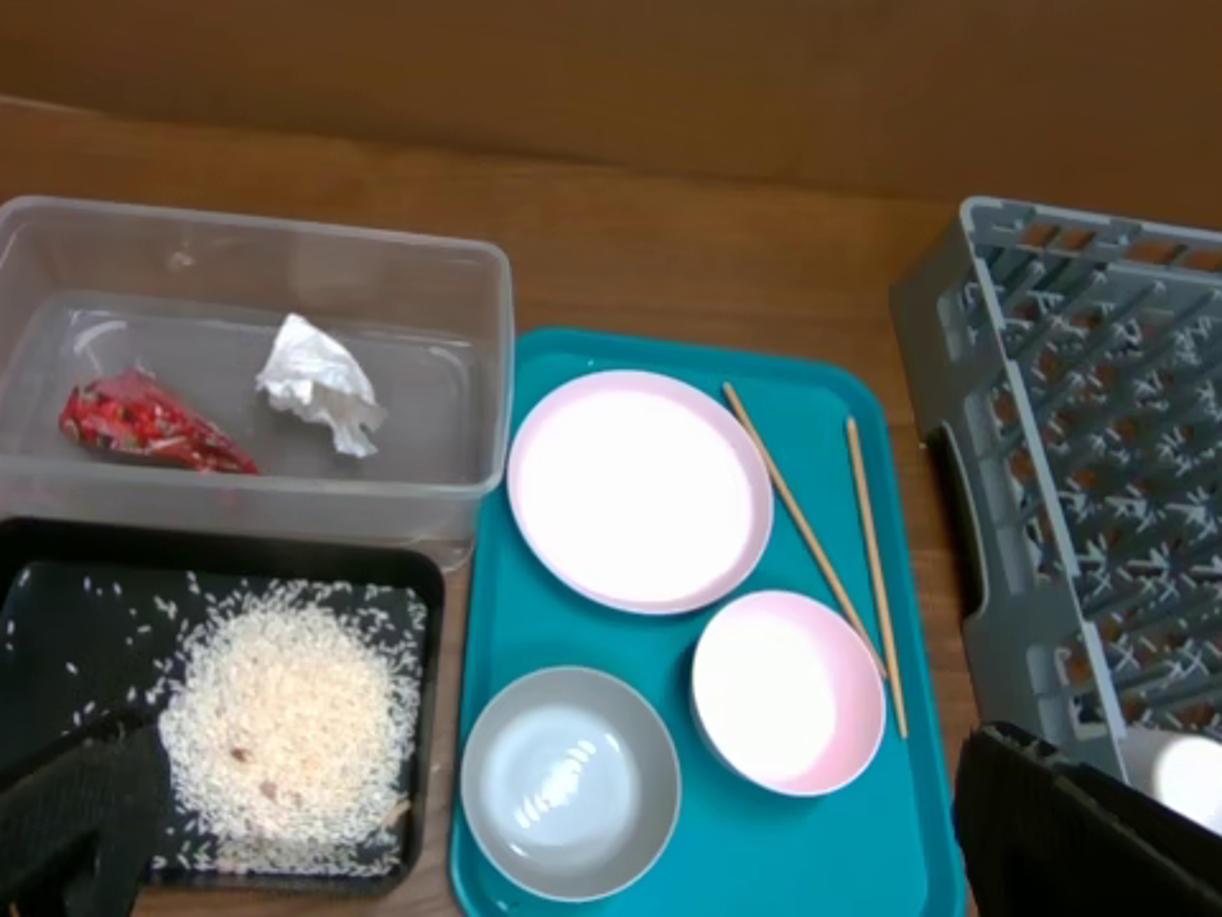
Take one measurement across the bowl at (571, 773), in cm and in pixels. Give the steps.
Real span: about 12.0 cm
Opposite edges: (462, 784), (678, 784)
Span in the image = 678 - 462 = 216 px
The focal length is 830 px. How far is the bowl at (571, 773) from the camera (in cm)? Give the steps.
Distance from the camera = focal length * real span / span in the image = 830 * 12.0 / 216 = 46.1 cm
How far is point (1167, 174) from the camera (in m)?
0.766
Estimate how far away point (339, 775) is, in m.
0.465
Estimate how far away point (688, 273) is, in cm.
70.0
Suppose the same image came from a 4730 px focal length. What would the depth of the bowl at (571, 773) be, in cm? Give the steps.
Distance from the camera = focal length * real span / span in the image = 4730 * 12.0 / 216 = 262.8 cm
